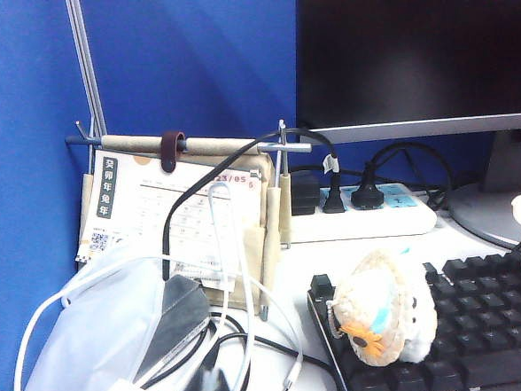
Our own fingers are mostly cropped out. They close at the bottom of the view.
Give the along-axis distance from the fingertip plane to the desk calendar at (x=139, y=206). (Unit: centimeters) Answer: 28 centimeters
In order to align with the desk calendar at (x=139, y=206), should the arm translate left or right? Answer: left
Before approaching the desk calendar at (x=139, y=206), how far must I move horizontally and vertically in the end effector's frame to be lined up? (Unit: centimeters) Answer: left 10 centimeters, down 10 centimeters
